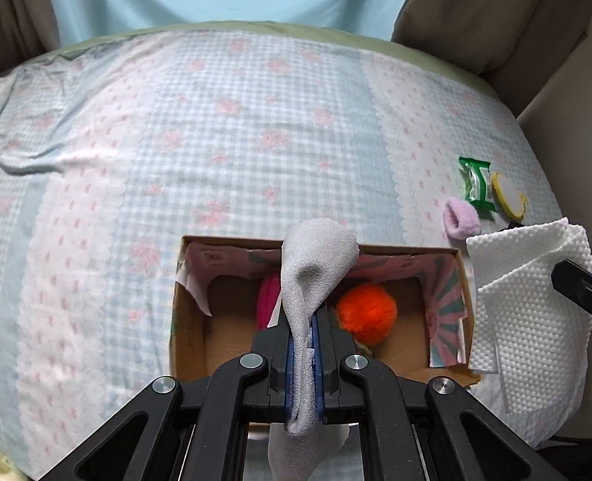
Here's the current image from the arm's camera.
the spot at pixel 197,225 distance to camera:
14.7 inches
point-to-point distance the spot at pixel 418,309–the spot at pixel 384,157:
10.5 inches
the spot at pixel 384,157 depth:
18.4 inches
the spot at pixel 322,2 depth value:
27.8 inches
the spot at pixel 400,38 depth:
26.6 inches
